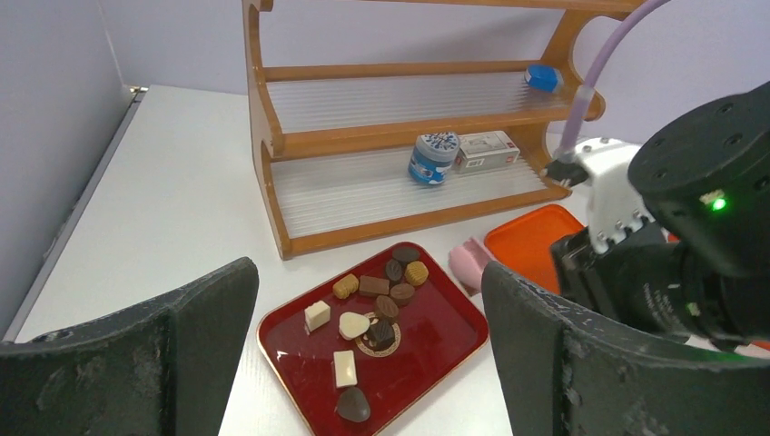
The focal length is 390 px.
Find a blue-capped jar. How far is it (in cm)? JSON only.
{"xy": [437, 145], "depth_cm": 56.7}
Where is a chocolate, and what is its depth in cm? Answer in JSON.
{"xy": [372, 286], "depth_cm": 47.6}
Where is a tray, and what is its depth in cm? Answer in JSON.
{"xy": [442, 322], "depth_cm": 48.1}
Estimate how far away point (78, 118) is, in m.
0.533
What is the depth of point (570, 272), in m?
0.260
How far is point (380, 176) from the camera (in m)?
0.622
